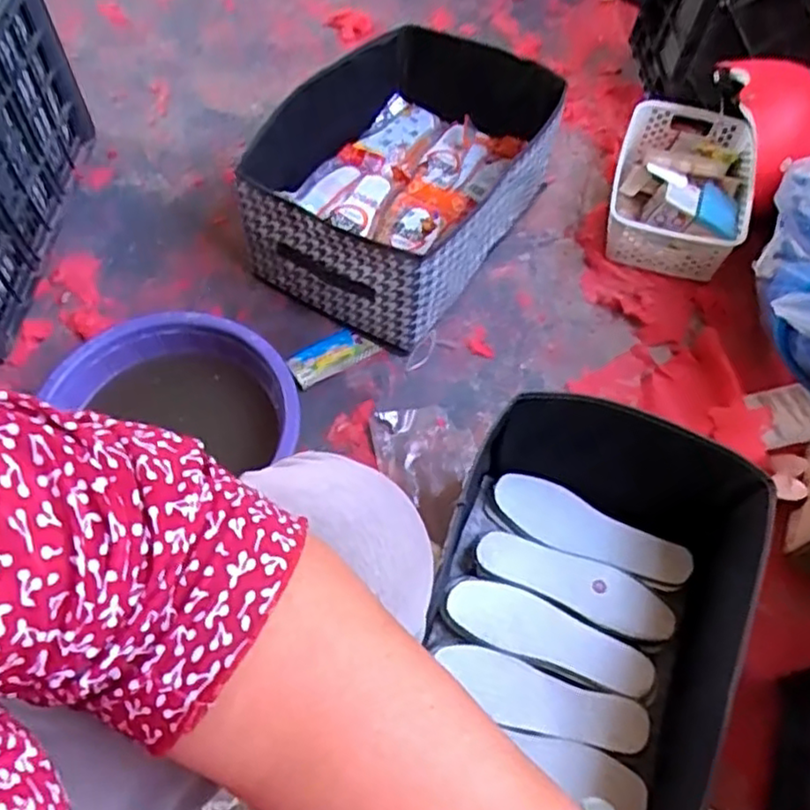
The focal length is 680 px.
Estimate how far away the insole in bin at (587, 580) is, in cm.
75.8
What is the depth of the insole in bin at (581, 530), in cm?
79.9
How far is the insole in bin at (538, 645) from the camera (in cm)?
72.4
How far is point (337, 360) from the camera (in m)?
0.936
